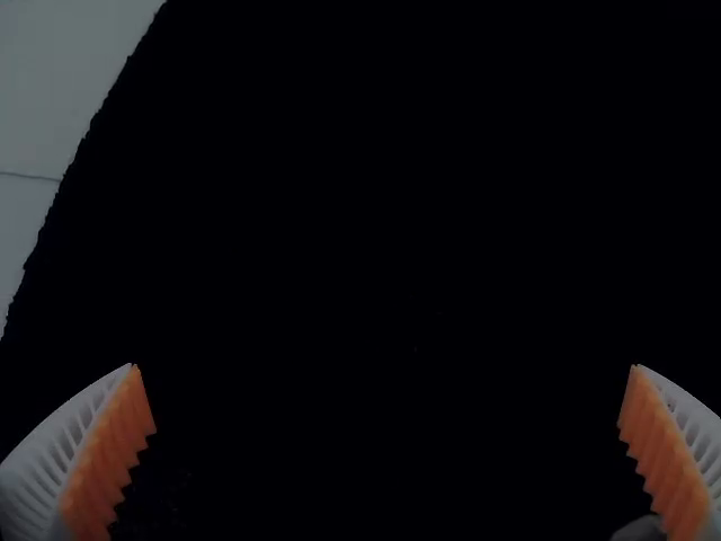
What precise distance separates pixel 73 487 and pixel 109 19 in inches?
11.17

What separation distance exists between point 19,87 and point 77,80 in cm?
3.8

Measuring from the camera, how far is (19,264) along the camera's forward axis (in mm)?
209

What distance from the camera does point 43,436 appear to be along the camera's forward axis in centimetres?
9.3

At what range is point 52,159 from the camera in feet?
0.769

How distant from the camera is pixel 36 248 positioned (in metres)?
0.211

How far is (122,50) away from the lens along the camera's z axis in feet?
0.884

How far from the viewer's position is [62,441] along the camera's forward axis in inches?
3.73

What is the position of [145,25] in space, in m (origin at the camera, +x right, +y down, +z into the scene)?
(-0.132, -0.137, 0.280)

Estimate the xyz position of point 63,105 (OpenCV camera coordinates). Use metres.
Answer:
(-0.160, -0.085, 0.249)

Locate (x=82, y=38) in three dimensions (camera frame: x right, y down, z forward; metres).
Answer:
(-0.169, -0.132, 0.272)

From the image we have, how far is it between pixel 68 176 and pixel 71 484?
18.2cm

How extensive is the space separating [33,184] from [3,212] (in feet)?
0.063

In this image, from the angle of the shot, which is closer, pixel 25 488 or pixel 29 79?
pixel 25 488

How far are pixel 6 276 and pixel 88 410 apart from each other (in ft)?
0.471

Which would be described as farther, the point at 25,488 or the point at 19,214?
the point at 19,214

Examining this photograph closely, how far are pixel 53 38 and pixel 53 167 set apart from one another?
0.334ft

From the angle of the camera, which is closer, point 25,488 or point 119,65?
point 25,488

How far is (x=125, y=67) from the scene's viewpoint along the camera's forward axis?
0.260 m

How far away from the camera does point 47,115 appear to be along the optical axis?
0.805 feet

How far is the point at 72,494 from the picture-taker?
0.086 m
